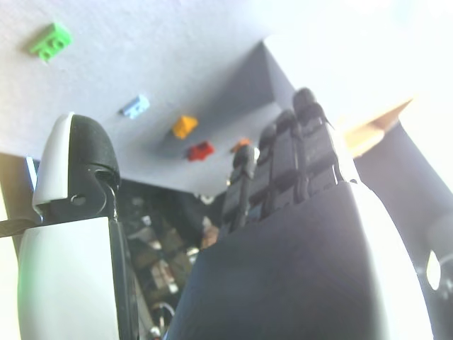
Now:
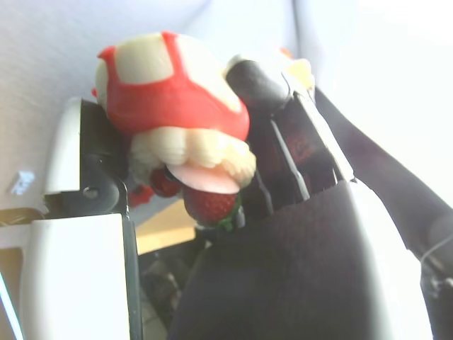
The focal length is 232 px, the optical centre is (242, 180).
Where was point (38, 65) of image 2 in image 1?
out of view
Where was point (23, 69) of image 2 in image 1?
out of view
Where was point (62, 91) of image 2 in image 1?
[215, 30]
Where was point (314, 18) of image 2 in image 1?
[414, 27]
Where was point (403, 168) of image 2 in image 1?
[439, 181]
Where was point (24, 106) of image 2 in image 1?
[183, 33]
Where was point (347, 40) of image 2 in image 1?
[438, 53]
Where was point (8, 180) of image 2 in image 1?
[126, 101]
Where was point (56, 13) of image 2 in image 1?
out of view
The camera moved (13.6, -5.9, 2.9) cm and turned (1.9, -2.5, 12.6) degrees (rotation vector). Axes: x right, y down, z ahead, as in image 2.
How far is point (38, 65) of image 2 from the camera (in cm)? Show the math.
Same point in image 1: out of view, so can't triangulate
Estimated depth: about 21.4 cm
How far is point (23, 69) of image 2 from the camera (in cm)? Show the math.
Same point in image 1: out of view, so can't triangulate
Estimated depth: about 20.8 cm
